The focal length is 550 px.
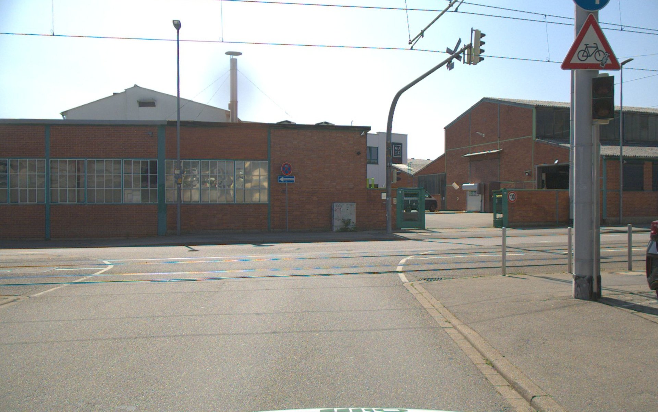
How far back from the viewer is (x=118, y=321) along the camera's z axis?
6.49 metres

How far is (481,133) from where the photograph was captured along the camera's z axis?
45.2 m

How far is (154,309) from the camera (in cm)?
725

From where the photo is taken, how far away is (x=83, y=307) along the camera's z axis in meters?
7.37

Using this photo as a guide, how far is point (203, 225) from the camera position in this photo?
26.5 meters

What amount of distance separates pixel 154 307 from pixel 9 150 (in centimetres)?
2226

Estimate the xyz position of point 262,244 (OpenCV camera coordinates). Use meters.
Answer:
(-2.45, 1.37, 18.91)

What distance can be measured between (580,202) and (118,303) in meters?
30.5

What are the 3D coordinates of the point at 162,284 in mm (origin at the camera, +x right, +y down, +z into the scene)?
(-2916, 1332, 9419)

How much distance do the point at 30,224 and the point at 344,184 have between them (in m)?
14.9

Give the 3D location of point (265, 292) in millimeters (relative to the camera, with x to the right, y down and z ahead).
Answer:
(-1092, 1355, 8753)

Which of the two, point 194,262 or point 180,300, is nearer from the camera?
point 180,300

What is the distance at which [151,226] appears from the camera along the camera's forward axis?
85.3ft

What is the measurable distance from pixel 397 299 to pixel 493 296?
1.39 meters

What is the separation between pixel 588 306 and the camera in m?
6.84

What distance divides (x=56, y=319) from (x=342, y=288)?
425 centimetres

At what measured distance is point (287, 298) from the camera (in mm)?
8122

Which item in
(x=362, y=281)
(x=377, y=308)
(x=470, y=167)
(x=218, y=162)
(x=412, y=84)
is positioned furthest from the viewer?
(x=470, y=167)

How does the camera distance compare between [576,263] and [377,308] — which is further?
[576,263]

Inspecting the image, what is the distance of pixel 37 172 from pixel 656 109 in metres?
50.0

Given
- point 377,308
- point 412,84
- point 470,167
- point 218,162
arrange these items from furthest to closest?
point 470,167, point 218,162, point 412,84, point 377,308

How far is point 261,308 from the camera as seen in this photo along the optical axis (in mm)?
7420
